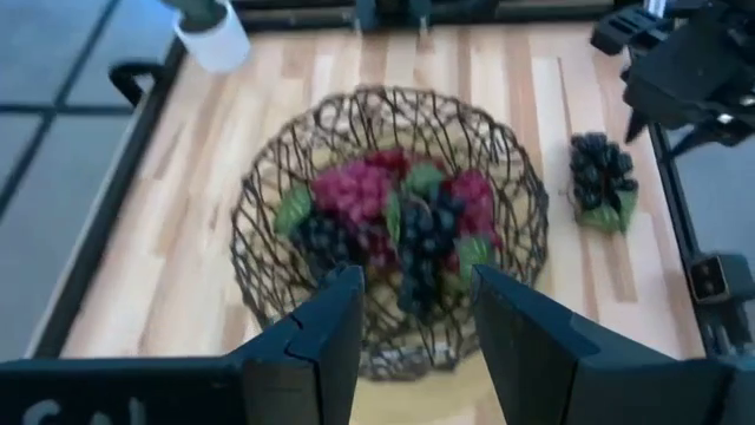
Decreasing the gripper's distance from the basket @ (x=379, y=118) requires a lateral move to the left.
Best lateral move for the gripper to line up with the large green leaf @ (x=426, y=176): right.
